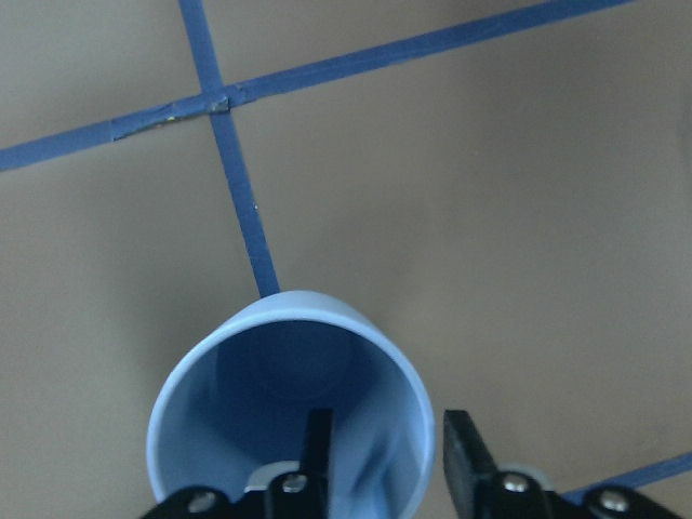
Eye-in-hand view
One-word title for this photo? Cup
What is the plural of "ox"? Oxen
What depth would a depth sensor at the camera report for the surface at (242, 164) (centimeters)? 23.5 centimeters
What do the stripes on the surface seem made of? Blue adhesive tape
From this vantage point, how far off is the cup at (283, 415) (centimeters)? 22.5 centimeters
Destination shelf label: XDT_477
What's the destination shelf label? The destination shelf label is XDT_477.
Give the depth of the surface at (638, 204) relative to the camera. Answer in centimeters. 24.9 centimeters
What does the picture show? A robot gripper's black fingers are at a pale blue cup, one of them inside it, above a brownish surface marked with crossing strips of blue tape.
